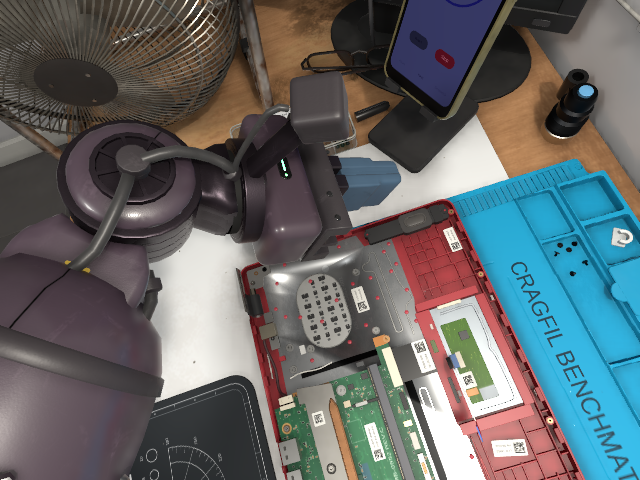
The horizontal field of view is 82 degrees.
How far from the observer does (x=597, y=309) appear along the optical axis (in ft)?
0.984

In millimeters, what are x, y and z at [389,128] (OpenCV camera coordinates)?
(72, -115, 382)

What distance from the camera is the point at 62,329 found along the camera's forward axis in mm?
145

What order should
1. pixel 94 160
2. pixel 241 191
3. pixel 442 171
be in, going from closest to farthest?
pixel 94 160, pixel 241 191, pixel 442 171

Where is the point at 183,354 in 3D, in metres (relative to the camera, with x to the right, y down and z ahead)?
(-0.129, 0.108, 0.351)

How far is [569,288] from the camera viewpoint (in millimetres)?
309

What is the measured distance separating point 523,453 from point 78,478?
282mm

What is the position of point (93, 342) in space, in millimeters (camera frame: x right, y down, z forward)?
(-92, 42, 151)

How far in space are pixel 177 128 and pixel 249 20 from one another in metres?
0.175

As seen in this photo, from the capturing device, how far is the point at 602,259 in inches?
11.96

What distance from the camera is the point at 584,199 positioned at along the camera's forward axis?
330 millimetres

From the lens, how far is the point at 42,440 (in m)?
0.131

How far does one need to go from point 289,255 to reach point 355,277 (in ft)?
0.341

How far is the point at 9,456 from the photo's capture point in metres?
0.125

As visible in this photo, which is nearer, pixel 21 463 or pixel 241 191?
pixel 21 463

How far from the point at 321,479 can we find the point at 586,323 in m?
0.244

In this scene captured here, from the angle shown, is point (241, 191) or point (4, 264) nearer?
point (4, 264)

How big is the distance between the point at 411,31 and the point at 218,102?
0.819ft

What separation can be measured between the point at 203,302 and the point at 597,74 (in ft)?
1.422

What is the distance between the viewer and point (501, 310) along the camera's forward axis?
0.302 meters

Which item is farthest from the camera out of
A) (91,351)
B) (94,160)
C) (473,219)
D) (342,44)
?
(342,44)

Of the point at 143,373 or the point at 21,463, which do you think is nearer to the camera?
the point at 21,463

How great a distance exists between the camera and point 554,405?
0.283m
